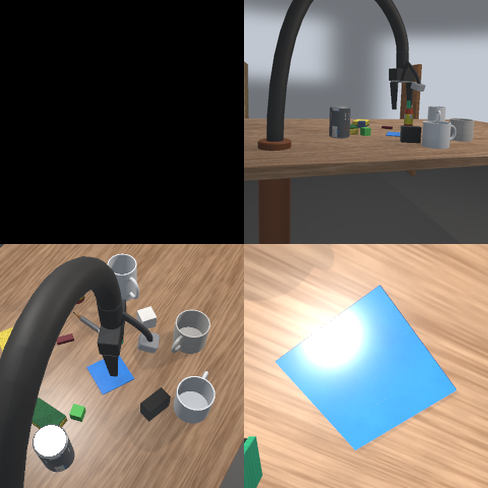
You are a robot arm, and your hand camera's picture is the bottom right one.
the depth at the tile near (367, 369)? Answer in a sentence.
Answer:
The estimated depth of the tile near (367, 369) from the camera is 19.5 centimeters.
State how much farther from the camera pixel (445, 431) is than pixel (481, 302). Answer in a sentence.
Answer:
Relative to the camera, pixel (445, 431) is deeper than pixel (481, 302) by 4.5 centimeters.
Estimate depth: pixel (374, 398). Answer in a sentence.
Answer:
Seen from the camera, pixel (374, 398) lies at a depth of 20.4 centimeters.
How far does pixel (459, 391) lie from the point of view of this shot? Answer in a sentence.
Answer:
The depth at pixel (459, 391) is 19.8 centimeters.
